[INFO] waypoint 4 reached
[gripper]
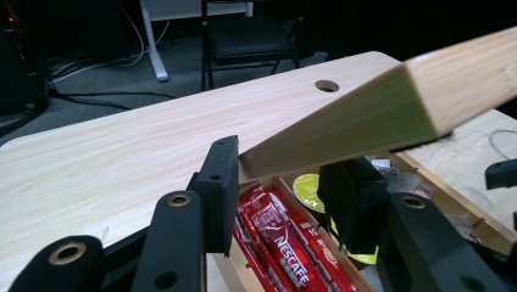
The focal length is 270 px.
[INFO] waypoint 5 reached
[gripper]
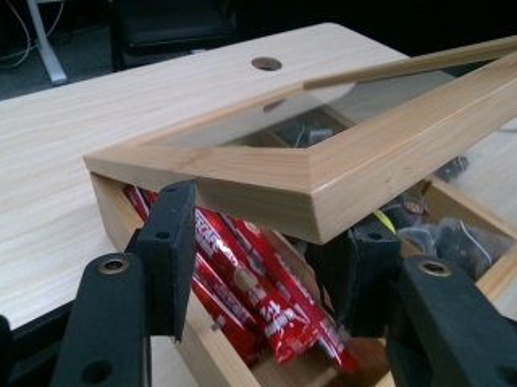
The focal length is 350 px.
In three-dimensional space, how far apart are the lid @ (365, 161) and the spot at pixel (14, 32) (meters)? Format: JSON {"answer_m": 2.312}
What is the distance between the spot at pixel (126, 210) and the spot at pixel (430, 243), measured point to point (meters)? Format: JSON {"answer_m": 0.210}
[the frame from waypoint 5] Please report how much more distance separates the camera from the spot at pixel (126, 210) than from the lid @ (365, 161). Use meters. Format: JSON {"answer_m": 0.143}
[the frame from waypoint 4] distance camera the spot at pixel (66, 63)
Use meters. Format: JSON {"answer_m": 1.773}
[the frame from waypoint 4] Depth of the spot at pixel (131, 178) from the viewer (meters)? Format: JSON {"answer_m": 0.344}
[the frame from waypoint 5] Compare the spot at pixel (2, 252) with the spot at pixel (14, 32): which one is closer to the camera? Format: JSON {"answer": "spot at pixel (2, 252)"}
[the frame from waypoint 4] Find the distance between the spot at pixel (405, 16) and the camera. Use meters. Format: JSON {"answer_m": 1.120}
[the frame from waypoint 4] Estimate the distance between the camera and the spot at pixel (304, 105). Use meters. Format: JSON {"answer_m": 0.490}
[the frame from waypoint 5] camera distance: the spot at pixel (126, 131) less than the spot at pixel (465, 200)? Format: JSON {"answer": false}
